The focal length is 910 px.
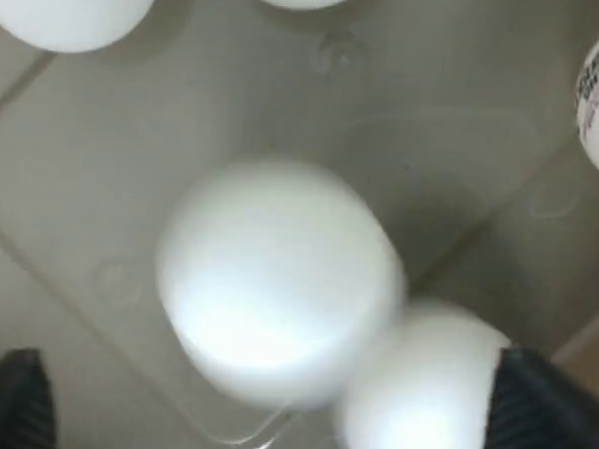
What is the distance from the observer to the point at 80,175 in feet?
0.70

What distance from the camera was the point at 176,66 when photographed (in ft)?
0.68

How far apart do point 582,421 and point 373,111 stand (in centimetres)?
11.8

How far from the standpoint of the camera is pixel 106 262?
0.21 metres

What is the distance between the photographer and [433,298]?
20.6 centimetres

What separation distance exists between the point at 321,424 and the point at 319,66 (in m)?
0.08

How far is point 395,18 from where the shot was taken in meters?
0.20

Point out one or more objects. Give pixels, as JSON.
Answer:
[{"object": "blurred ball", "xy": [279, 281]}]

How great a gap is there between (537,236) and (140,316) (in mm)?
92

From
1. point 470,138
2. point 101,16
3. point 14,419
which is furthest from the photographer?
point 470,138

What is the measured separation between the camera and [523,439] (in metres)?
0.10

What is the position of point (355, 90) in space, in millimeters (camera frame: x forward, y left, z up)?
(204, -12, 30)

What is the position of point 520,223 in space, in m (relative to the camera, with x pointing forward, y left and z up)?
(0.203, -0.048, 0.000)

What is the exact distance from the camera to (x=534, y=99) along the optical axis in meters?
0.20

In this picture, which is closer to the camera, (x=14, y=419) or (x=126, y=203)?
(x=14, y=419)

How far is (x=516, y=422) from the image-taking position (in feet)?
0.35

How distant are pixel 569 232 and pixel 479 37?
0.05 m

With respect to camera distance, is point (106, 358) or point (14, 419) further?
point (106, 358)
